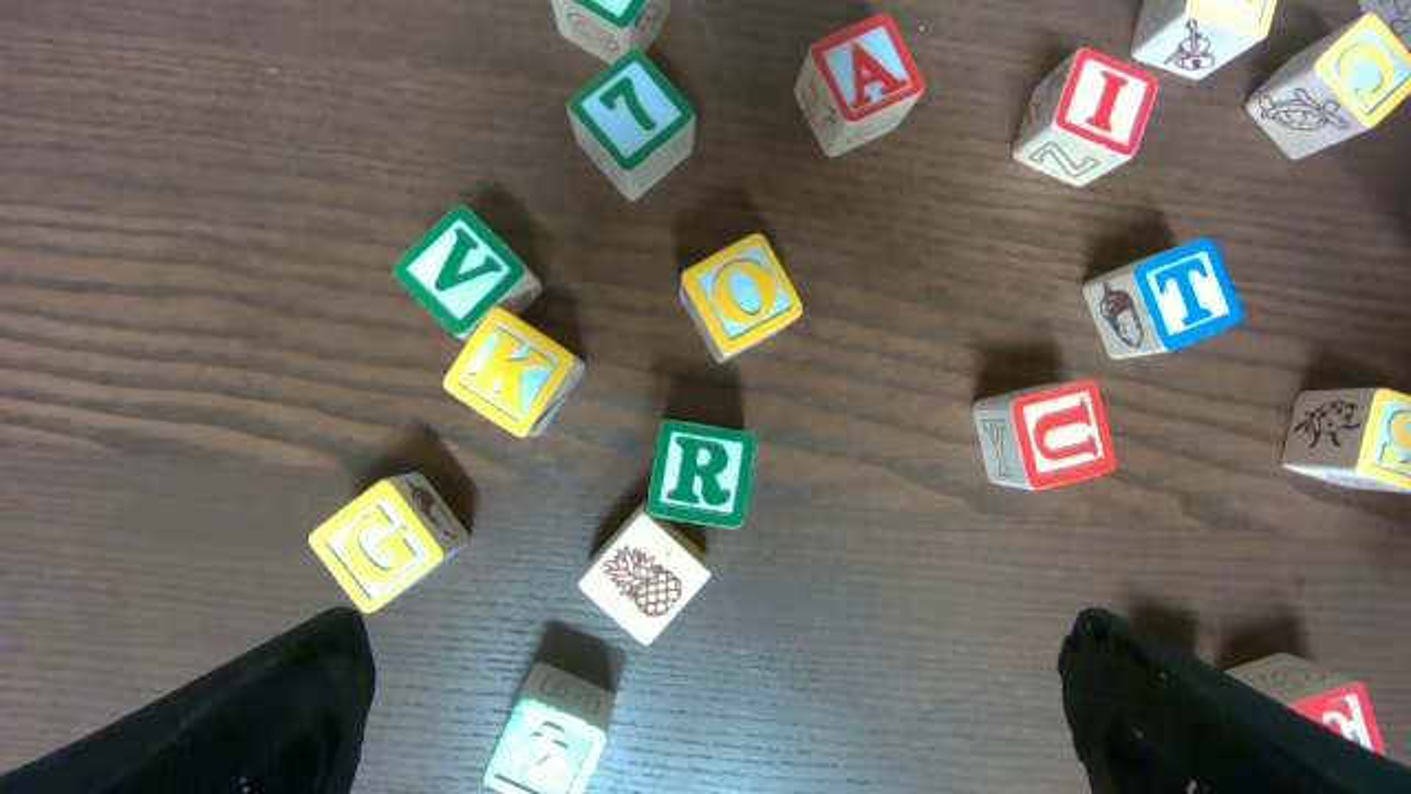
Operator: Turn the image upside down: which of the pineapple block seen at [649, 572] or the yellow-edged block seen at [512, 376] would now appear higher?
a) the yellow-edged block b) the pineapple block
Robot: b
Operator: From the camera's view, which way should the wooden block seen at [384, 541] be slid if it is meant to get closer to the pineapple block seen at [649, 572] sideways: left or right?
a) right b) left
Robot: a
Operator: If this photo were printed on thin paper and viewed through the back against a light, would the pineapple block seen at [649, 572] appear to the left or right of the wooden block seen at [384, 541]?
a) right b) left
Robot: b
